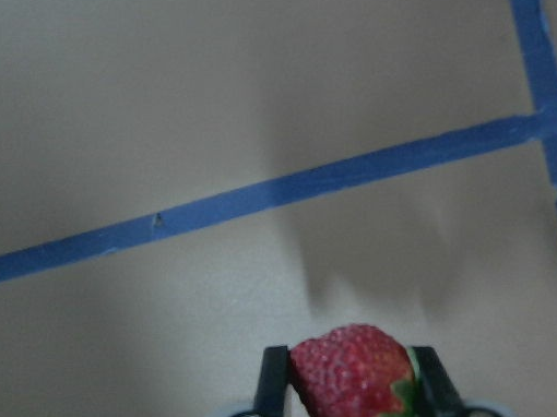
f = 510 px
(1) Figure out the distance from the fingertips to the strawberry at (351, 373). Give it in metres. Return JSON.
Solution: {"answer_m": 0.034}
